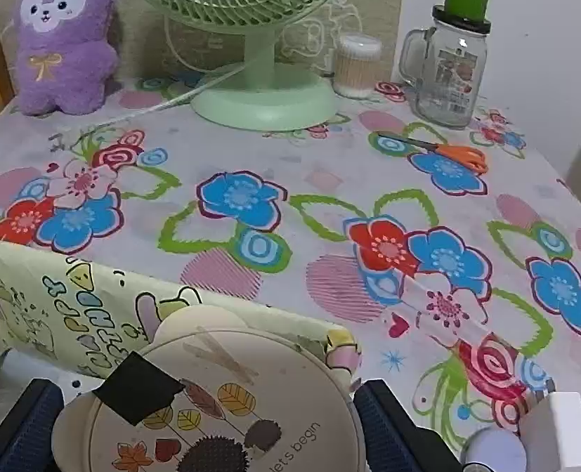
Quick one: depth of the floral tablecloth at pixel x=281, y=225 (cm)?

33.1 centimetres

If I'm looking through this camera, how far away is the white plug adapter at pixel x=560, y=435 (cm)?

18.0 centimetres

the depth at the purple plush at pixel x=63, y=28 (cm)?

40.2 centimetres

